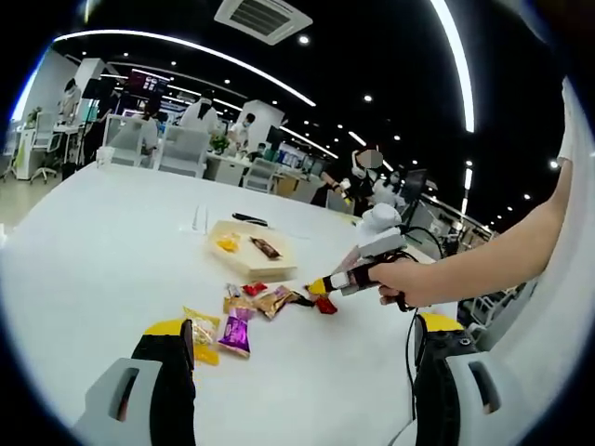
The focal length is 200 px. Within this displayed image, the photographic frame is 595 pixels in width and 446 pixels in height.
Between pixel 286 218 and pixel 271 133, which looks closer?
pixel 286 218

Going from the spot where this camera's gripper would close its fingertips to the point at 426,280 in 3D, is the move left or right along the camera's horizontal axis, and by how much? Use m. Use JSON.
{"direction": "right", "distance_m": 0.167}

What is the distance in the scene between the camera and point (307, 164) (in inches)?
212.43

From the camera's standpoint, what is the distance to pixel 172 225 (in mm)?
391

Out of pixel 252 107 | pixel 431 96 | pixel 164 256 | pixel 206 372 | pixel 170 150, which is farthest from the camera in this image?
pixel 252 107

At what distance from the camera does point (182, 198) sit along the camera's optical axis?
22.49 inches

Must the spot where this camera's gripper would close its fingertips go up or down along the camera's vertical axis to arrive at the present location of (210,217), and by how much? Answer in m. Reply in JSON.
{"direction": "up", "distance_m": 0.078}

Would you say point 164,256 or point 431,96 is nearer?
point 164,256

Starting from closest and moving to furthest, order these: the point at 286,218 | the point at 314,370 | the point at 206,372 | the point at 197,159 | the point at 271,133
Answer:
the point at 206,372, the point at 314,370, the point at 286,218, the point at 197,159, the point at 271,133

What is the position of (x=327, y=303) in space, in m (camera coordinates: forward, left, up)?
(0.349, -0.050, -0.143)

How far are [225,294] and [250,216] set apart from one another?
376mm

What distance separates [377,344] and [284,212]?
29.11 inches

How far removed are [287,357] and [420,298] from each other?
0.636 feet

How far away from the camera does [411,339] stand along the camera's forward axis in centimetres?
32.5

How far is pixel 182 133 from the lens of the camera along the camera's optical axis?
4.405 feet

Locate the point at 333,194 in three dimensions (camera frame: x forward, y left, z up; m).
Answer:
(1.697, -0.284, 0.287)

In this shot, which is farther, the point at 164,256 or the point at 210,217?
the point at 210,217

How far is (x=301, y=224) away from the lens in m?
0.85

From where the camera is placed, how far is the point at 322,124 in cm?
514.2

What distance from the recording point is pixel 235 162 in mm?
2642

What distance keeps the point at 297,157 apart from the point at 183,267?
17.986 feet

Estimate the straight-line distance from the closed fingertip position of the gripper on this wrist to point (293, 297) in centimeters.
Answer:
21.7

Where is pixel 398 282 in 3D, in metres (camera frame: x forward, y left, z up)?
(0.239, -0.134, -0.075)

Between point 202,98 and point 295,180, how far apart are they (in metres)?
3.35

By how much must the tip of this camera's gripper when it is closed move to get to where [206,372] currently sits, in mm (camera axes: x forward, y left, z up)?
(24, 97, -102)

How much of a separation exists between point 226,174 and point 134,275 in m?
2.71

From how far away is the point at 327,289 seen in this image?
0.32 m
